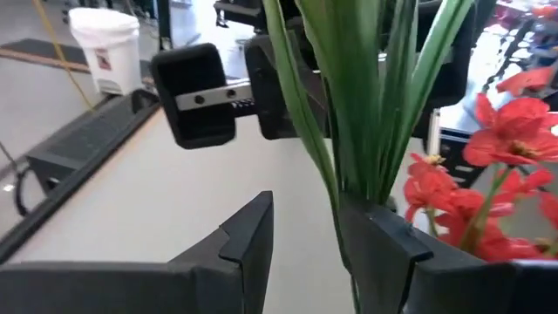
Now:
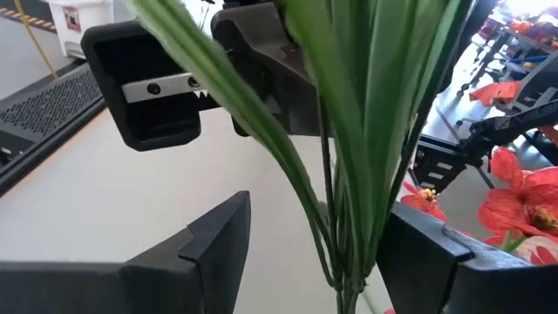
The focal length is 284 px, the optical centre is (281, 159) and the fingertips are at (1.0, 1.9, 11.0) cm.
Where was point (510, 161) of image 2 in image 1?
[487, 105]
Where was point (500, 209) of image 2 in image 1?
[483, 147]
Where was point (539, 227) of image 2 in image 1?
[517, 156]
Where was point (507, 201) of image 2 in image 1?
[488, 139]
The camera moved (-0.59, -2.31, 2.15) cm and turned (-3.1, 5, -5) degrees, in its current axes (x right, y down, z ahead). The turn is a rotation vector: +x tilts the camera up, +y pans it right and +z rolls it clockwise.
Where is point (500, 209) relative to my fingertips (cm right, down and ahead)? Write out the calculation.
Same point in image 1: (483, 147)
Lens distortion: small
With the camera's turn undone = (483, 147) rotated by (3.1, -5, 5) degrees = (449, 148)
Shift in y = 148 - 209 = -61 px
Pixels from centre = 148 - 159 = -11 px
Depth = (focal length * move down - pixels from centre * move ahead) / shift = (284 * (-2.31) - (-11) * 2.15) / (-61) = (-656.04 - (-23.65)) / (-61) = -632.39 / (-61) = 10.4 cm
Right of the camera = (x - centre x) * depth / focal length = (500 - 281) * 10.4 / 284 = 8.0 cm
Down from the camera = (y - centre y) * depth / focal length = (209 - 159) * 10.4 / 284 = 1.8 cm
From the fingertips = (right, down, depth) - fingertips = (8.0, 1.8, 10.4) - (1.0, 1.9, 11.0) = (7.0, -0.1, -0.6) cm
Would closing now pinch that exact spot? no
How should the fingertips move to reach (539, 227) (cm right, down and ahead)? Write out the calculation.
Same point in image 1: (517, 156)
Lens distortion: small
With the camera's turn undone = (517, 156) rotated by (3.1, -5, 5) degrees = (478, 160)
Shift in y = 160 - 227 = -67 px
Pixels from centre = 160 - 159 = 1 px
Depth = (focal length * move down - pixels from centre * move ahead) / shift = (284 * (-2.31) - 1 * 2.15) / (-67) = (-656.04 - 2.15) / (-67) = -658.19 / (-67) = 9.8 cm
Right of the camera ≈ 9.1 cm
Down from the camera ≈ 2.4 cm
From the fingertips = (right, down, depth) - fingertips = (9.1, 2.4, 9.8) - (1.0, 1.9, 11.0) = (8.1, 0.5, -1.2) cm
Would closing now pinch that exact spot? no
